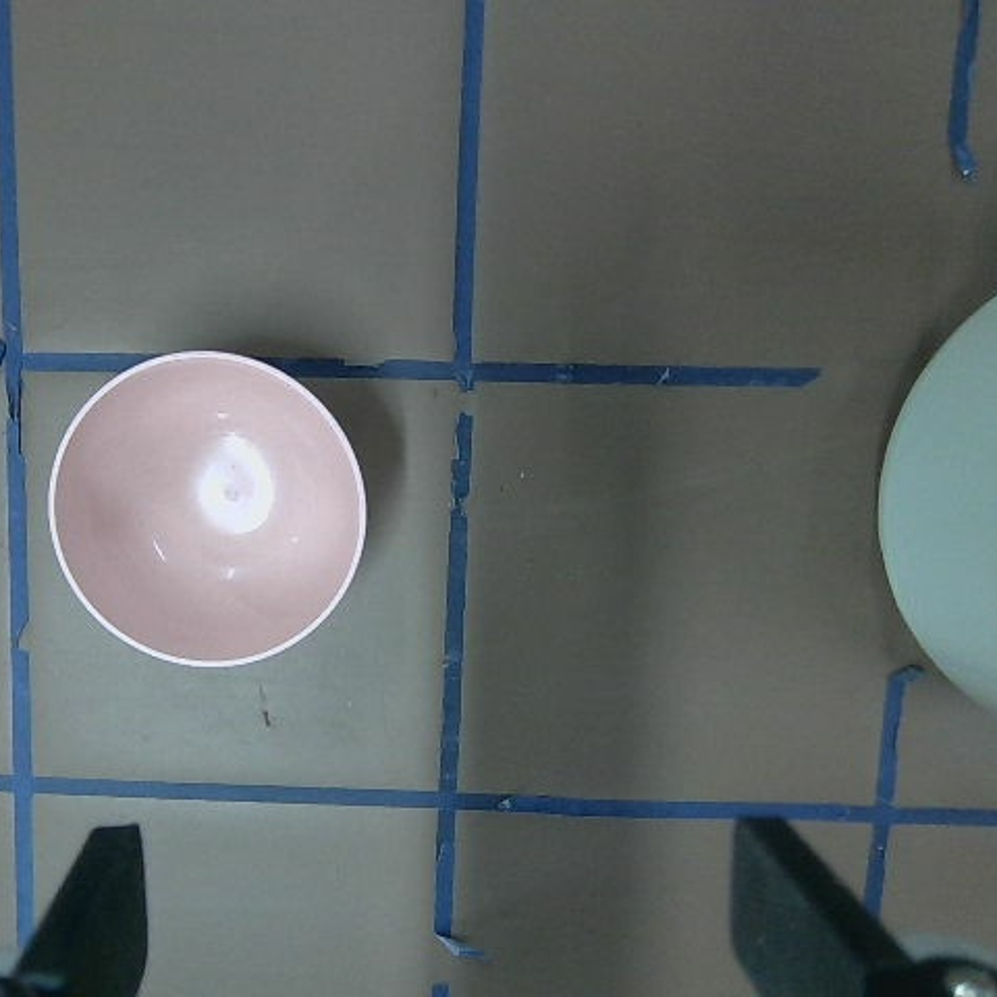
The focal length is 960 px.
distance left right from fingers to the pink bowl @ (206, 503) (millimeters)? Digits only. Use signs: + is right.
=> -93
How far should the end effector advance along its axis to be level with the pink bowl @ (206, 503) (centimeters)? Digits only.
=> 35.8
